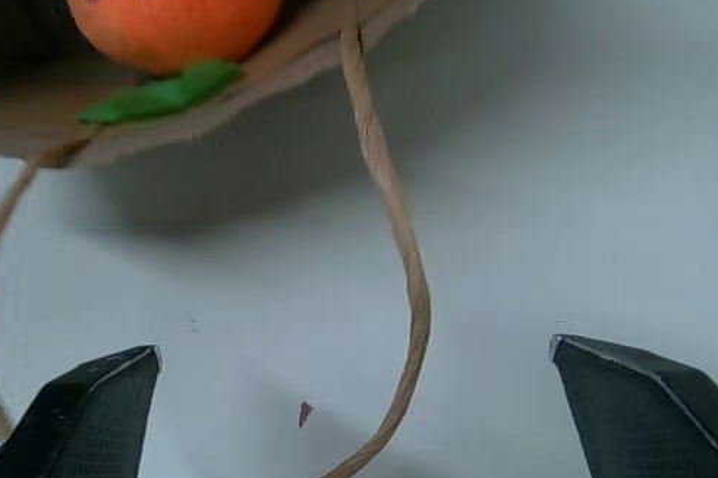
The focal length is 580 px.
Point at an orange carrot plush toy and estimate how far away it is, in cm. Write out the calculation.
Location: (160, 9)
Opposite edges: (72, 11), (277, 11)
Span in pixels = 277 − 72 = 205 px
True span ≈ 5.6 cm
Depth = focal length × true span ÷ span in pixels = 580 × 5.6 ÷ 205 = 15.8 cm
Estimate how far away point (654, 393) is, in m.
0.073
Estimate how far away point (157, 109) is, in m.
0.153
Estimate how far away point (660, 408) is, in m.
0.072
